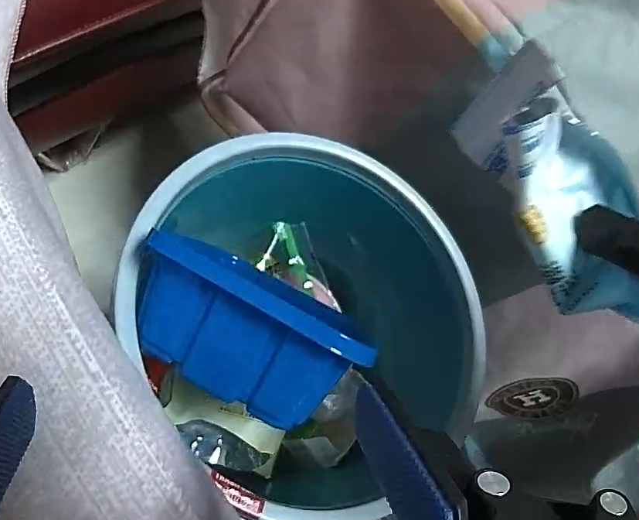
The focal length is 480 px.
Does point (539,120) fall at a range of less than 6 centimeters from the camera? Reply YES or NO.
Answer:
NO.
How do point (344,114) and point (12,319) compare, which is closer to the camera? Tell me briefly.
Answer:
Point (12,319) is in front.
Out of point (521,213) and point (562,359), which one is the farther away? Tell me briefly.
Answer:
Point (562,359) is the farther one.
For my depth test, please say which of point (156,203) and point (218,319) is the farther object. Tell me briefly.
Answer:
Point (156,203), by depth.
